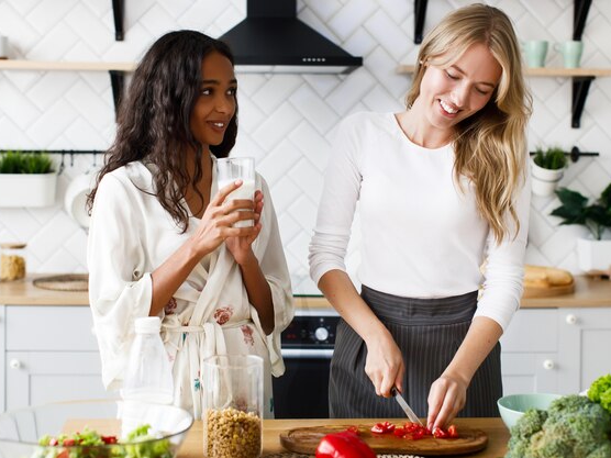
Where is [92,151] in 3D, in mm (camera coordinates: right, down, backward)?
(-854, -313, -3616)

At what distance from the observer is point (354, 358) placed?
2.05 m

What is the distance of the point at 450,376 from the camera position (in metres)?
1.76

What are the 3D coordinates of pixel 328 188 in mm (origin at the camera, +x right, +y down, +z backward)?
(52, -94, -2076)

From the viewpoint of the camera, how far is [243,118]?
3.62m

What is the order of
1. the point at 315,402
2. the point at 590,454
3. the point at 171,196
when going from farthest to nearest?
1. the point at 315,402
2. the point at 171,196
3. the point at 590,454

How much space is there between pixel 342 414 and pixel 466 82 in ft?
2.64

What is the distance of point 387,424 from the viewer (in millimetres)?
1621

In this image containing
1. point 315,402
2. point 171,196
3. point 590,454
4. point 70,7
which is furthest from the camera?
point 70,7

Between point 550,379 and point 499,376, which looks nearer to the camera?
point 499,376

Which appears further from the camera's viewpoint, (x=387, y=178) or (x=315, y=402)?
(x=315, y=402)

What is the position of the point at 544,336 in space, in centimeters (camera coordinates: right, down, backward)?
(85, 38, -319)

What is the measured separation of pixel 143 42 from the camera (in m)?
3.60

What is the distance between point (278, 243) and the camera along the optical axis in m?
2.06

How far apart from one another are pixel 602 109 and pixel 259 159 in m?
1.44

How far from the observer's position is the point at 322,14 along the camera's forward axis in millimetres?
3603

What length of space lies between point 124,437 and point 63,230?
7.95 ft

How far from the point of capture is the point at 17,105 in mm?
3609

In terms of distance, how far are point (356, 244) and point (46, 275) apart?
49.0 inches

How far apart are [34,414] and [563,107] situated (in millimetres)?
2881

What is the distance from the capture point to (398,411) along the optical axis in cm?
200

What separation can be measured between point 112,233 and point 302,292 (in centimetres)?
145
